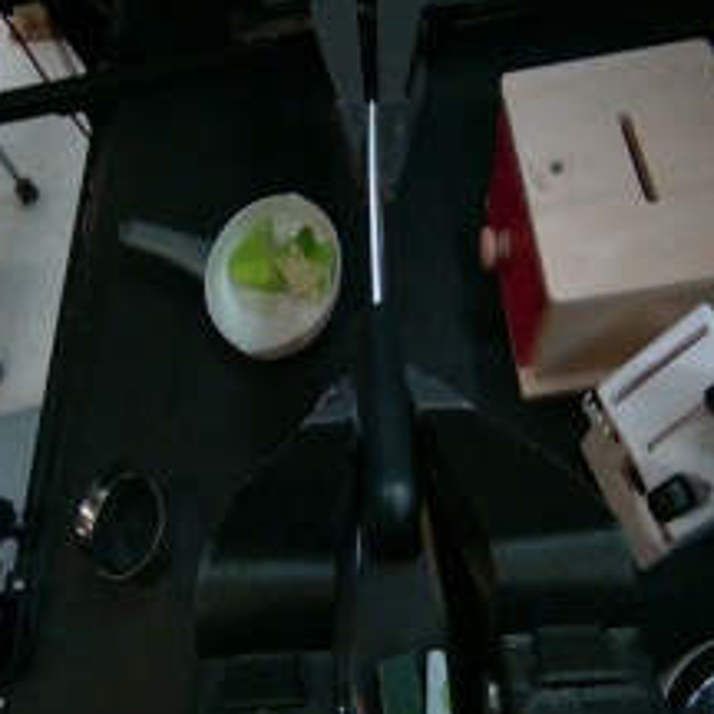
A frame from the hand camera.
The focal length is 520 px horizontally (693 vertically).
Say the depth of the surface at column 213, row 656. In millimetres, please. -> 71mm
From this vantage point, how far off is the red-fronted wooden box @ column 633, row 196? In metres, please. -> 0.334m
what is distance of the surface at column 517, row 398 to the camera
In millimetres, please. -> 418mm
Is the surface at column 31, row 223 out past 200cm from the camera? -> no
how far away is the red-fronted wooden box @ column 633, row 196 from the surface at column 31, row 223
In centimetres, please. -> 169.0cm
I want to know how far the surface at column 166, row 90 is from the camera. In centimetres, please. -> 60.6cm
